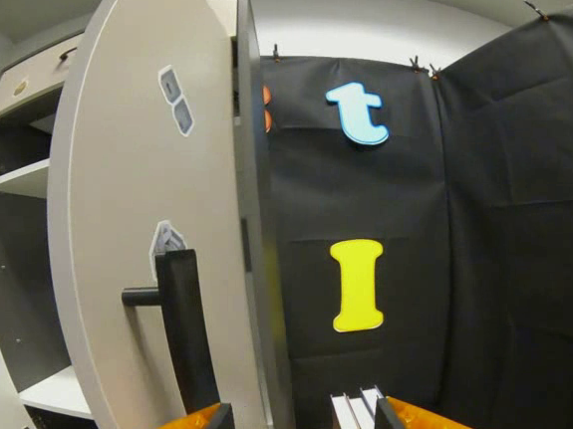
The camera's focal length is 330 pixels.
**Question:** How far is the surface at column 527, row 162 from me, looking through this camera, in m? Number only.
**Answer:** 0.71

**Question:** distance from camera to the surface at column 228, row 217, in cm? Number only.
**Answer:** 31

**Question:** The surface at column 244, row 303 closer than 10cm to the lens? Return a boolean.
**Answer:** false

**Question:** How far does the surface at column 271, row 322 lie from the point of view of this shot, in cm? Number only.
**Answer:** 34

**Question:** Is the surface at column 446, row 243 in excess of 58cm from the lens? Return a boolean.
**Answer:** true

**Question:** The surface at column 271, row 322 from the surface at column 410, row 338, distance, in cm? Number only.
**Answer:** 83

